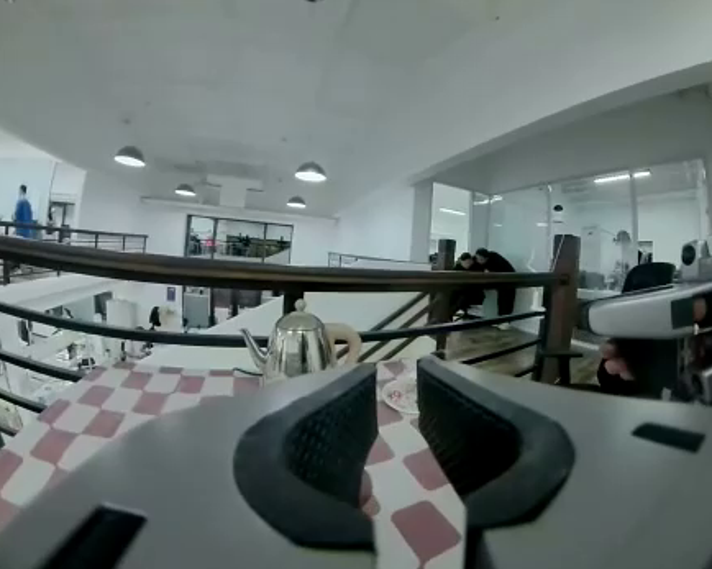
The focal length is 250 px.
> Tell me the distance from the camera to the point at (571, 282).
~1.25 meters
> Give the depth of the point at (586, 199) relative to the camera.
~2.41 meters
> Which is farther away in this picture, the point at (399, 382) or the point at (515, 210)?
the point at (515, 210)
> Give me the range from the camera to the point at (404, 235).
~3.60 meters
> Kindly provide the distance between the point at (515, 210) and the point at (404, 235).
~2.05 meters
> Can you tell how far the point at (181, 99) is from the camera?
~3.12 meters
